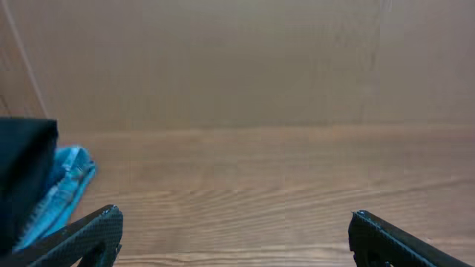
1. Please report the distance between the fingertips and the black garment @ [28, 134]. (in mm) Return JSON.
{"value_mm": 337}
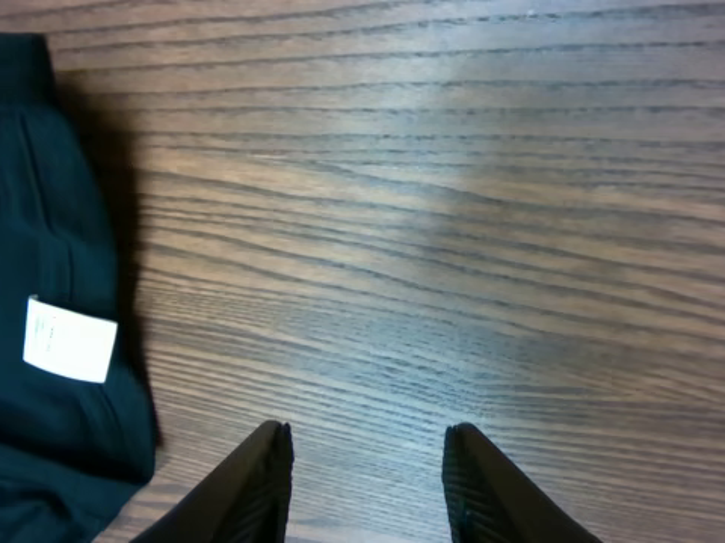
2. Please report the distance between the fingertips and the small white label. (in mm) Return JSON.
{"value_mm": 177}
